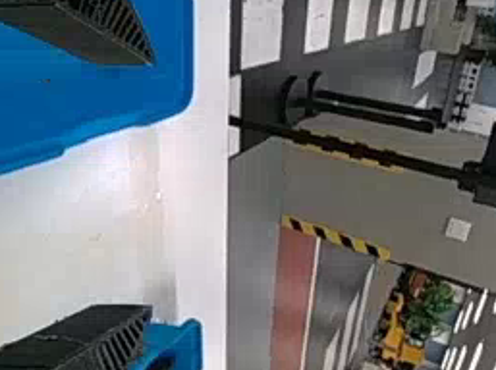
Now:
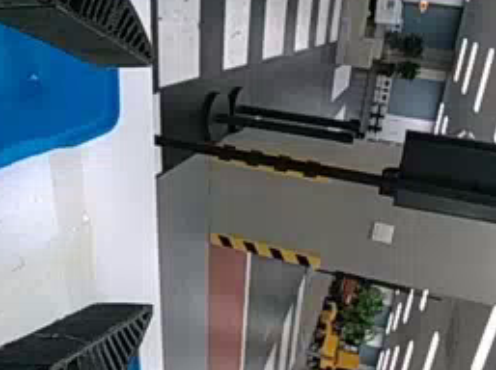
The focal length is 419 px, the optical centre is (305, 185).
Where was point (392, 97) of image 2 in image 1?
[480, 85]
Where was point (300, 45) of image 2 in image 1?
[383, 29]
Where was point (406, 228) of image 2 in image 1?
[484, 226]
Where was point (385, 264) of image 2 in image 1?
[457, 263]
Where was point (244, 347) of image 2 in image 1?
[307, 329]
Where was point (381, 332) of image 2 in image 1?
[448, 329]
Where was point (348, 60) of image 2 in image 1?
[434, 45]
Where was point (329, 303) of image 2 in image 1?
[396, 294]
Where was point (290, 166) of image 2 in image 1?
[365, 154]
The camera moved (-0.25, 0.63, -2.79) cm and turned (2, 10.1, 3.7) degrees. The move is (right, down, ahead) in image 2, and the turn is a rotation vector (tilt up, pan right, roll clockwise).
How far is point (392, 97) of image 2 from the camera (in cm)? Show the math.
Same point in image 1: (480, 85)
Lens distortion: small
Without the rotation = (480, 85) rotated by (-2, -10.1, -3.7) degrees = (392, 97)
Shift in x = 392 - 392 = 0 px, too small to triangulate
Estimated depth ≈ 1183.9 cm
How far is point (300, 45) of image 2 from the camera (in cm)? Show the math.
Same point in image 1: (383, 29)
Lens distortion: small
Without the rotation = (383, 29) rotated by (-2, -10.1, -3.7) degrees = (298, 45)
Shift in x = 298 - 300 = -2 px, too small to triangulate
Estimated depth ≈ 430.4 cm
